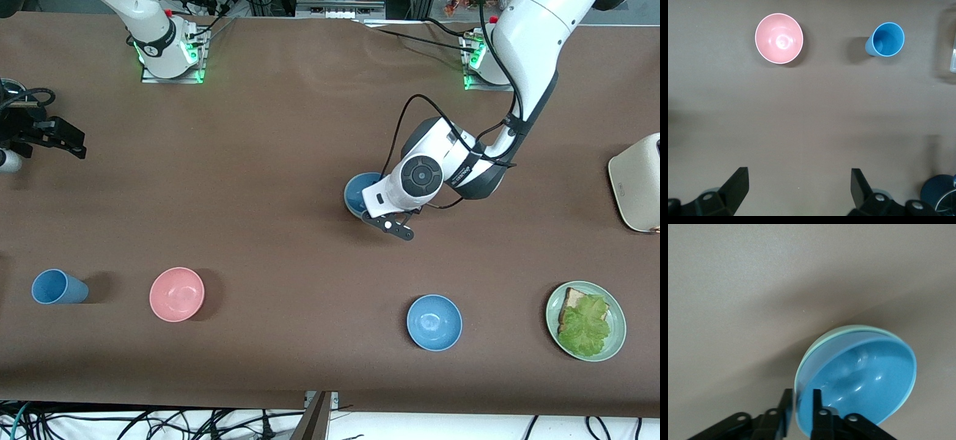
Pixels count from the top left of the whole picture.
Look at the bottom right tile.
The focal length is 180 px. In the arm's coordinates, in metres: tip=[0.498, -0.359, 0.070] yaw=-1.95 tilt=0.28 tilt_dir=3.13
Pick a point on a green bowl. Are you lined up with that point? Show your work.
Green bowl: pixel (816, 347)
Spot straight below the gripper: (802, 399)
Error right in the image ≈ 0.019 m
Error up in the image ≈ 0.036 m
Image right, in the arm's axes = (cos(yaw), sin(yaw)) = (cos(-1.95), sin(-1.95)) = (-0.370, -0.929)
Image up, in the arm's axes = (-sin(yaw), cos(yaw)) = (0.929, -0.370)
Move = error right × image right + error up × image up = 0.019 × (-0.370, -0.929) + 0.036 × (0.929, -0.370) = (0.026, -0.031) m
New position = tip + move = (0.498, -0.359) + (0.026, -0.031) = (0.524, -0.390) m
Length of the move = √(0.026² + (-0.031)²) = 0.040 m
Lined up (within 0.02 m)? 0.040 ≥ 0.02, so no
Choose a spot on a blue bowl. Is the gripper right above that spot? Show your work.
Blue bowl: pixel (866, 379)
Spot straight below the gripper: (802, 399)
Error right in the image ≈ 0.084 m
Error up in the image ≈ -0.018 m (as if seen from straight overhead; perspective puts the point's pixel above the landing spot)
Image right, in the arm's axes = (cos(yaw), sin(yaw)) = (cos(-1.95), sin(-1.95)) = (-0.370, -0.929)
Image up, in the arm's axes = (-sin(yaw), cos(yaw)) = (0.929, -0.370)
Move = error right × image right + error up × image up = 0.084 × (-0.370, -0.929) + (-0.018) × (0.929, -0.370) = (-0.048, -0.071) m
New position = tip + move = (0.498, -0.359) + (-0.048, -0.071) = (0.450, -0.430) m
Length of the move = √((-0.048)² + (-0.071)²) = 0.086 m
Lined up (within 0.02 m)? 0.086 ≥ 0.02, so no
